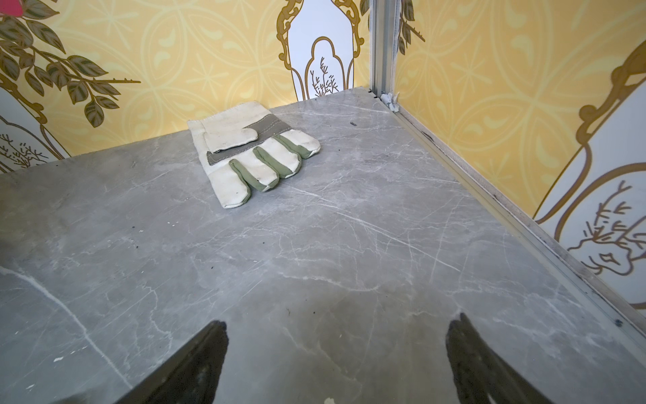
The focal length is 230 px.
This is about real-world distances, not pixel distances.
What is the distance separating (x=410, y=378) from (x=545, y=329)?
0.103 meters

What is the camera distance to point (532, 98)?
9.98 inches

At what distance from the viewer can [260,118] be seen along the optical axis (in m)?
0.398

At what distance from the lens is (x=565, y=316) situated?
0.537 feet

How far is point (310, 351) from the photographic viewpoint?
0.523ft

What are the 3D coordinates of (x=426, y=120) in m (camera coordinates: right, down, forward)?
(0.172, -0.138, 0.405)

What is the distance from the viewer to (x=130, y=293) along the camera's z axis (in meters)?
0.206

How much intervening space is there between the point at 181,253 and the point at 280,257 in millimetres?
104

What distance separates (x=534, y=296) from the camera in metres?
0.175

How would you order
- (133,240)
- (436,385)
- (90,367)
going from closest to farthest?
(436,385) < (90,367) < (133,240)

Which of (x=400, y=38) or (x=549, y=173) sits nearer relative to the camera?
(x=549, y=173)

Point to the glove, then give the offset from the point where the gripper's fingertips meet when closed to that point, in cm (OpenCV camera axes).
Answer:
(252, 154), offset (-10.9, -11.5, 22.2)

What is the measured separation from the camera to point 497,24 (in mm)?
267

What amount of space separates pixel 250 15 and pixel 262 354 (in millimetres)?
441

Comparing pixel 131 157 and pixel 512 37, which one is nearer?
pixel 512 37

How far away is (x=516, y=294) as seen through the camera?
0.177 meters

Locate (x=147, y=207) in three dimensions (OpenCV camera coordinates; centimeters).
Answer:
(-22.7, 0.5, 28.2)

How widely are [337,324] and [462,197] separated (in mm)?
184
